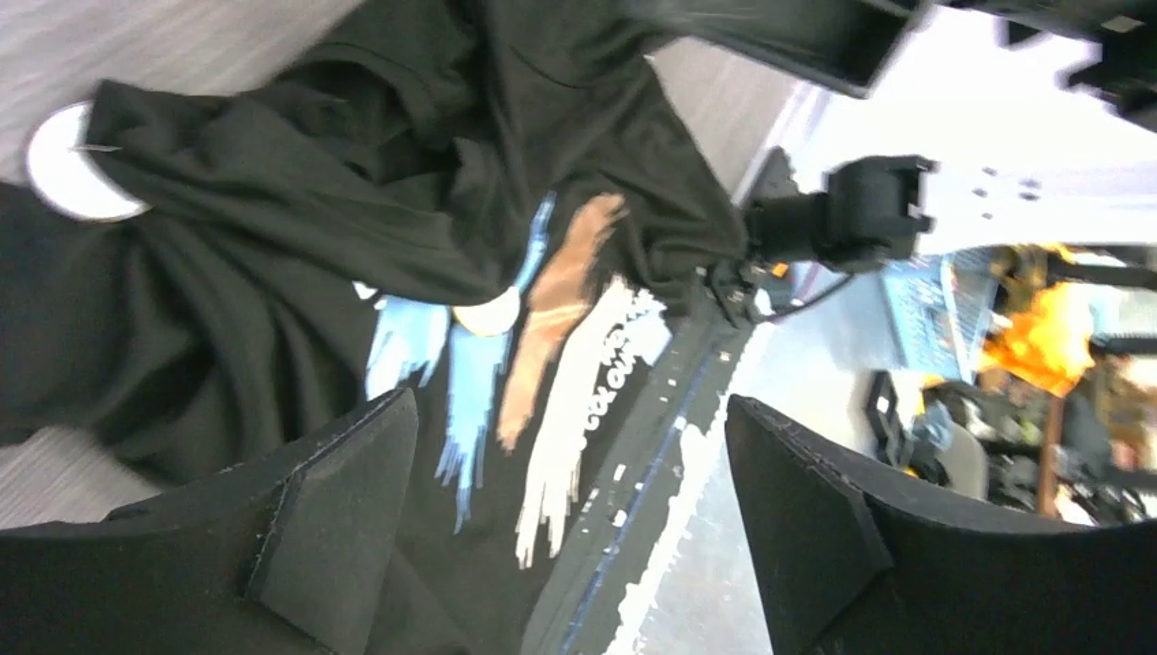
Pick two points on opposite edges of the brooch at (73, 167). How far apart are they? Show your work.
Real size ~ 4.1 cm
Edge pixels: (46, 118), (103, 221)
Size in the image = sqrt((103 - 46)**2 + (221 - 118)**2) = 118 px
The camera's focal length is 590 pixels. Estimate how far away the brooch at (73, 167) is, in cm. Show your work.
Depth = focal length * real size / size in the image = 590 * 4.1 / 118 = 20.5 cm
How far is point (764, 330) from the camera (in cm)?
58.4
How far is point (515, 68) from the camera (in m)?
0.346
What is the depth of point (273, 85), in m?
0.255
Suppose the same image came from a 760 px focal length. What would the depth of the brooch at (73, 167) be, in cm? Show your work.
Depth = focal length * real size / size in the image = 760 * 4.1 / 118 = 26.4 cm
